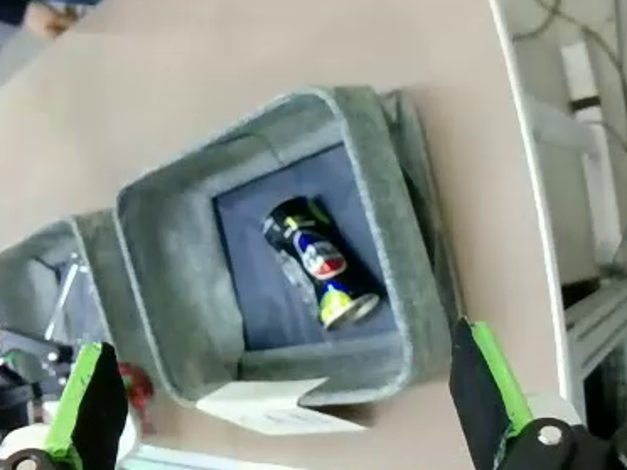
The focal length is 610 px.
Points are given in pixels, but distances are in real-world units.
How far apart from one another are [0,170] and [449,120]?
0.85m

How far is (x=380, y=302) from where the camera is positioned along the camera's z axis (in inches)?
19.89

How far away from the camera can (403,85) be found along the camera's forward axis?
1.633 feet

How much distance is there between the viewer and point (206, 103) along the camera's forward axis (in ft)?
2.12

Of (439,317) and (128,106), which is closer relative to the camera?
(439,317)

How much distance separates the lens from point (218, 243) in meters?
0.63

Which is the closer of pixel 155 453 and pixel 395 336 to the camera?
pixel 395 336

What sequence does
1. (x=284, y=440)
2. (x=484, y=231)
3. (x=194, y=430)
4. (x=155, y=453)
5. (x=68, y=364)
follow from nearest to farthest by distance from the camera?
(x=68, y=364) → (x=484, y=231) → (x=284, y=440) → (x=194, y=430) → (x=155, y=453)

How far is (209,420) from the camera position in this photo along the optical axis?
0.67 m

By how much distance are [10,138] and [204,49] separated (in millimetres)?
525

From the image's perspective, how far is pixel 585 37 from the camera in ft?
3.58

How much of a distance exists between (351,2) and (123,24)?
35.9 centimetres

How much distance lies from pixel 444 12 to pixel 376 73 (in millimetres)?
80

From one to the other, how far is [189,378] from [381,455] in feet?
0.68

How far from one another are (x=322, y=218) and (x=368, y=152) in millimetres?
133

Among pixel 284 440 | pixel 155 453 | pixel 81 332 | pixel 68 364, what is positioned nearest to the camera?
pixel 68 364

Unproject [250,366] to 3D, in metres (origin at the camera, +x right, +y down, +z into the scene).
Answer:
(-0.063, 0.133, 0.611)

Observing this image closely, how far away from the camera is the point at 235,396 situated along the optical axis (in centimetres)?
53.0

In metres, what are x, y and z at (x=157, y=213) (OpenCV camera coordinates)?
(-0.158, -0.022, 0.610)

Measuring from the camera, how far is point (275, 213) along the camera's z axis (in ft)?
1.71

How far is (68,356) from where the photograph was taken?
41.2 centimetres

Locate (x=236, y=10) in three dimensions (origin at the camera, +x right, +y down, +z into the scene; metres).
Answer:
(-0.078, -0.234, 0.611)
